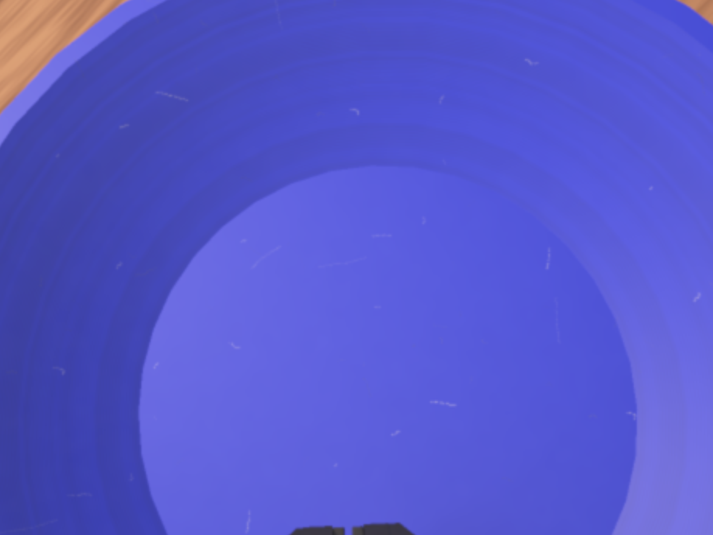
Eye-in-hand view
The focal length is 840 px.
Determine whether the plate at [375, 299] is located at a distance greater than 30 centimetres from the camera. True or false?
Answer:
false
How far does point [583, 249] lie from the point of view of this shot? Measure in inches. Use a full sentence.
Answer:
Measured from the camera, point [583, 249] is 5 inches away.
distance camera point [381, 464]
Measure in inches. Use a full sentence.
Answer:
The distance from the camera to point [381, 464] is 5 inches.
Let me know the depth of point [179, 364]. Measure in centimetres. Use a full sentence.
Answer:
In this image, the depth of point [179, 364] is roughly 14 centimetres.
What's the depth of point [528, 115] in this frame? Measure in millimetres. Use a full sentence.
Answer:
Measured from the camera, point [528, 115] is 131 millimetres away.
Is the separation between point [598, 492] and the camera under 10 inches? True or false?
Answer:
true
